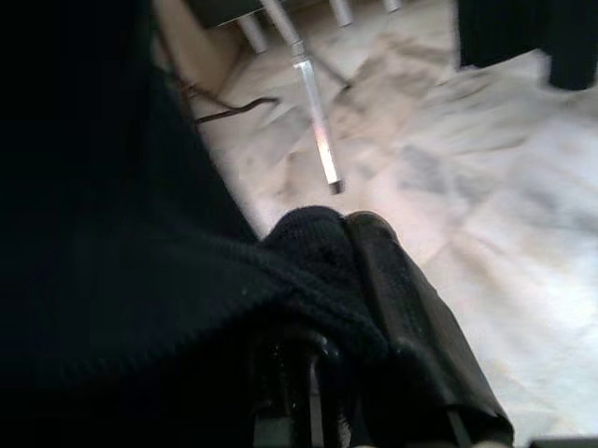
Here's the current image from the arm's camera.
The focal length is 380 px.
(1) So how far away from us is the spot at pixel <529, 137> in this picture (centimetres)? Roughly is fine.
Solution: 87 cm
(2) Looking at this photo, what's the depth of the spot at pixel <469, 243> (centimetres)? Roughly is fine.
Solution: 79 cm
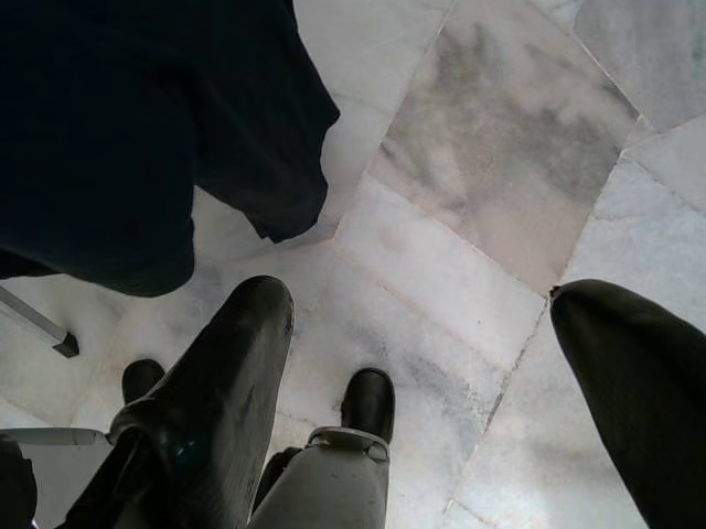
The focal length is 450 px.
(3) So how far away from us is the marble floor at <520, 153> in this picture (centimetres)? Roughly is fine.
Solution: 63 cm
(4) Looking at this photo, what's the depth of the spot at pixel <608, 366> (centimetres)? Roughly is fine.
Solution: 8 cm
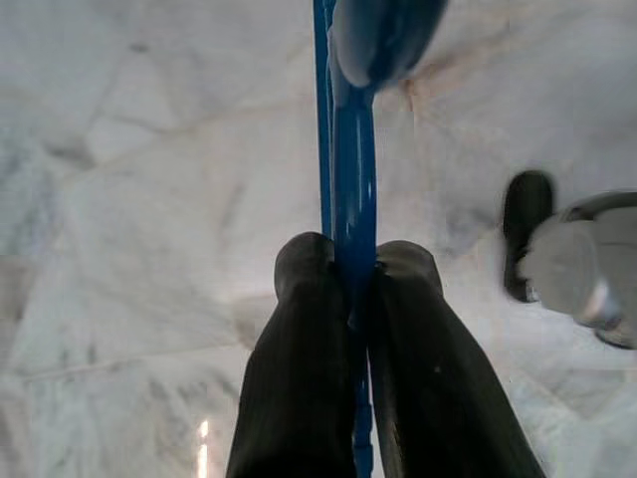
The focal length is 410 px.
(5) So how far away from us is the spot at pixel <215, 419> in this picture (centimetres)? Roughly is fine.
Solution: 78 cm
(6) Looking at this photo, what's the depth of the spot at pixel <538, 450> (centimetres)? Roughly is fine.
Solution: 64 cm
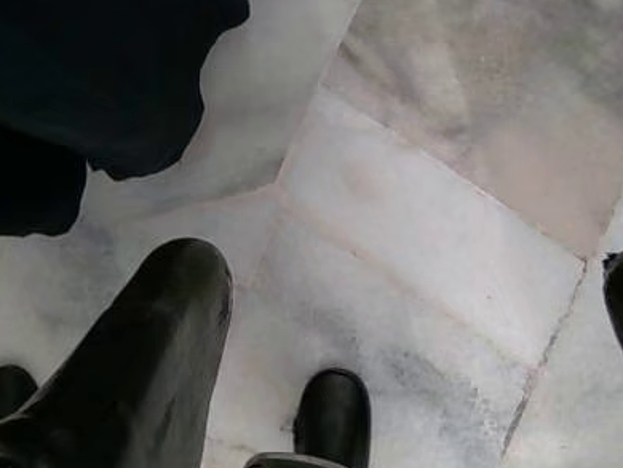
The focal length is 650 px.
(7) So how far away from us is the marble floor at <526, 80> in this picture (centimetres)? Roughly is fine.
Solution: 62 cm
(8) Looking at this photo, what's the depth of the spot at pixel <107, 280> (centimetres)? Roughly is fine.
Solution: 64 cm
